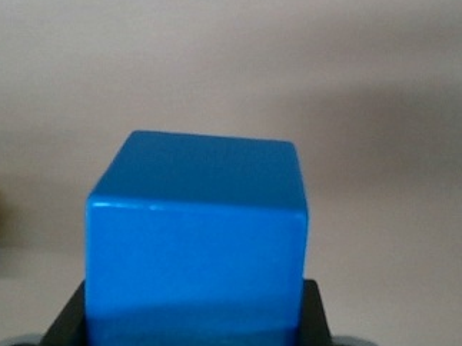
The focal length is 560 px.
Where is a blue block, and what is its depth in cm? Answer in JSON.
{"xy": [198, 220], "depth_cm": 12.6}
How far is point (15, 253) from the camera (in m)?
0.379
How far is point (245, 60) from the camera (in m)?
0.330
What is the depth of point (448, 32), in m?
0.316
